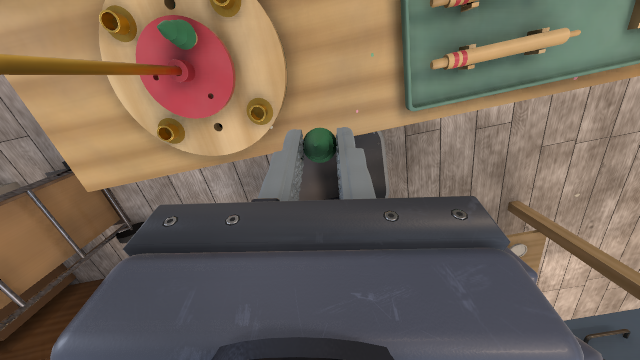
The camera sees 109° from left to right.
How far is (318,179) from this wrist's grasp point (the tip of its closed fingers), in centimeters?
85.3

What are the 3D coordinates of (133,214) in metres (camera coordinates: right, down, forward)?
(-1.091, 0.202, 1.340)

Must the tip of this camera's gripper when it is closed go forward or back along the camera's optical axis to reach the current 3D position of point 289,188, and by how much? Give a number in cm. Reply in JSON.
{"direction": "back", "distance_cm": 5.6}

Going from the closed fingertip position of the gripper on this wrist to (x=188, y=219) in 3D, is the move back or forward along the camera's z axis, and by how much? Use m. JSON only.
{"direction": "back", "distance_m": 0.086}

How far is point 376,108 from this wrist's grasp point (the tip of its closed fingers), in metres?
0.18

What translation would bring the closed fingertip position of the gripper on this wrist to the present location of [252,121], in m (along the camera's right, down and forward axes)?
(-0.083, -0.045, 0.121)

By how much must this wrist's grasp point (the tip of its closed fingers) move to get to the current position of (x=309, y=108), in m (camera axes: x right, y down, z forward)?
(-0.014, -0.067, 0.142)

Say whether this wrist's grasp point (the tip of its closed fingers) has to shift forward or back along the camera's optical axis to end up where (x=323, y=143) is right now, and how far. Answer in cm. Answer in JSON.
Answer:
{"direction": "back", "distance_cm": 3.5}

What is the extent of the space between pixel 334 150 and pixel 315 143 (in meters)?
0.04

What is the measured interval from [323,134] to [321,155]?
1.2 cm

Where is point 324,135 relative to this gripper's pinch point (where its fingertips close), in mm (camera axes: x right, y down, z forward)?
(3, 2, -29)

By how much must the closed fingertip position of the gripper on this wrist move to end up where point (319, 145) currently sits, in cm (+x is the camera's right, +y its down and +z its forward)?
(0.0, 0.9, -3.9)

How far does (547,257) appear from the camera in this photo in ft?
5.26

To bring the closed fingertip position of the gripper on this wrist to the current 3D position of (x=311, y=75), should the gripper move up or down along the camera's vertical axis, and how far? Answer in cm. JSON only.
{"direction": "up", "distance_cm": 10.3}

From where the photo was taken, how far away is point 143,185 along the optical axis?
1267 millimetres

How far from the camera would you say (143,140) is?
31.3cm

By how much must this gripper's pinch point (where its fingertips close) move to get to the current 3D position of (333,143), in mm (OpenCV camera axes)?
(9, 3, -9)

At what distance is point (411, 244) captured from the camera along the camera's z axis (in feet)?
0.21

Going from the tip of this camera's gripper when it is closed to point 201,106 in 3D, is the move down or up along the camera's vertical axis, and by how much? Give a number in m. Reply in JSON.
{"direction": "up", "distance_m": 0.053}
